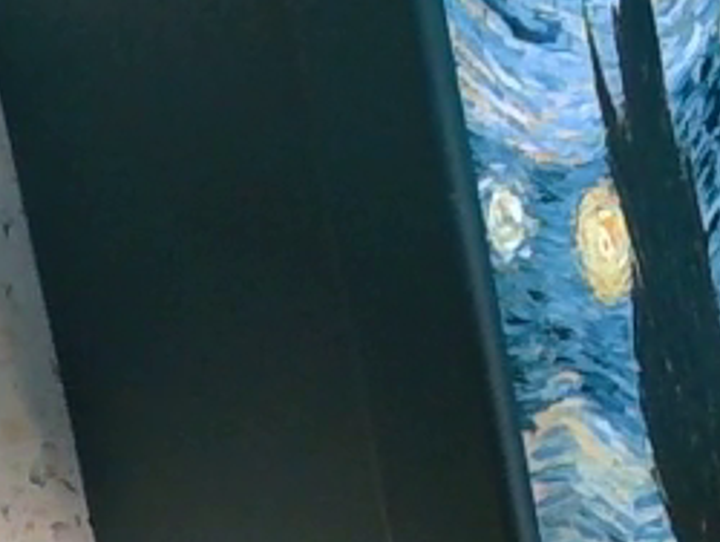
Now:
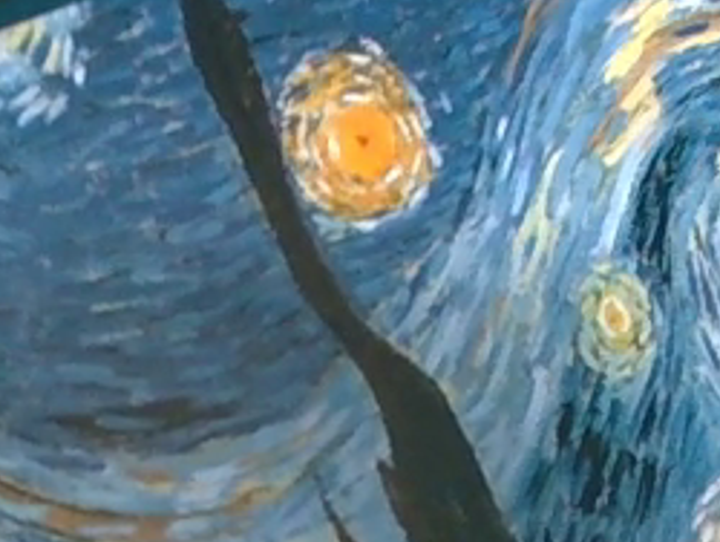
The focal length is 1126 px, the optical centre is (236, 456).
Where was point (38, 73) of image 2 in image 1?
out of view
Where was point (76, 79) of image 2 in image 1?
out of view
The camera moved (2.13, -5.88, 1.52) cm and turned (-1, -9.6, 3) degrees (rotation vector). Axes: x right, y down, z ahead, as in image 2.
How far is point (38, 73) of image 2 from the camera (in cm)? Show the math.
In image 1: out of view, so can't triangulate
Estimated depth ≈ 7.0 cm
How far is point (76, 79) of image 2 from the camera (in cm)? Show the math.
In image 1: out of view, so can't triangulate
Estimated depth ≈ 7.1 cm
